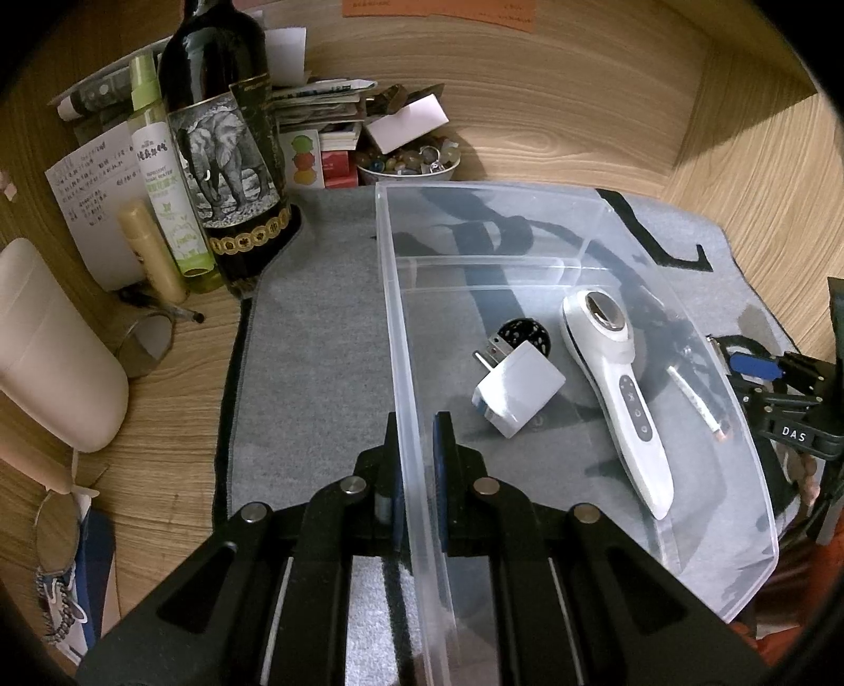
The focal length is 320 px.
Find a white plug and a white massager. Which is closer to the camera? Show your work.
White plug: pixel (520, 384), depth ≈ 14.7 cm
White massager: pixel (593, 322), depth ≈ 16.9 cm
Comparison: 14.7 < 16.9
Closer: white plug
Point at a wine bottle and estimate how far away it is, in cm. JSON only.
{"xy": [238, 220], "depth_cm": 17.1}
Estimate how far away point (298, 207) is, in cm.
22.4
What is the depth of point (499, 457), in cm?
15.9
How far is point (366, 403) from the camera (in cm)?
17.5
